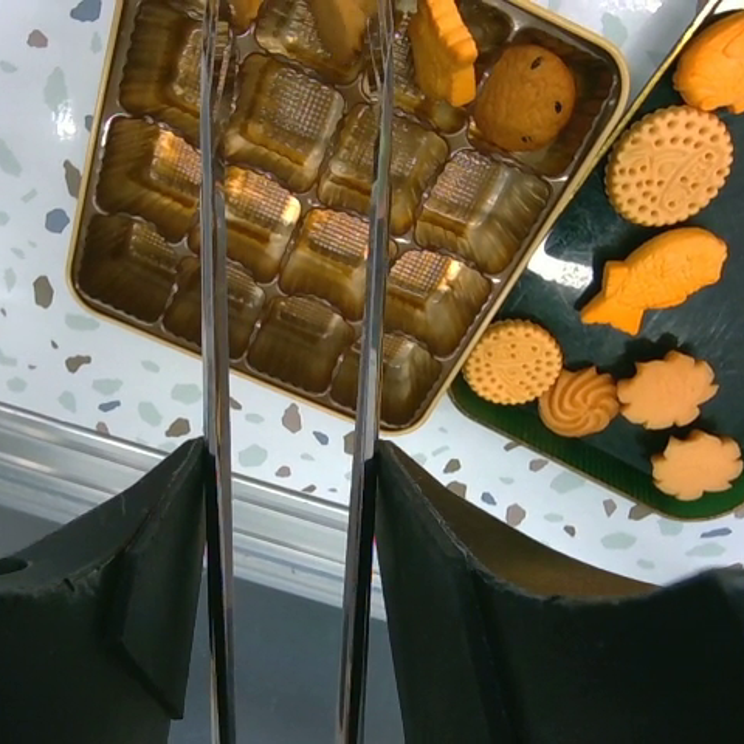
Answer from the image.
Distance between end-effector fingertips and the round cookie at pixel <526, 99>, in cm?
Approx. 18.0 cm
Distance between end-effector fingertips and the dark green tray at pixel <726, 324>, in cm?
Approx. 26.2 cm
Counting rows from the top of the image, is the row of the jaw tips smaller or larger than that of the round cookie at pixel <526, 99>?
Larger
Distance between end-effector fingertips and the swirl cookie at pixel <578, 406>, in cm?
Approx. 22.1 cm
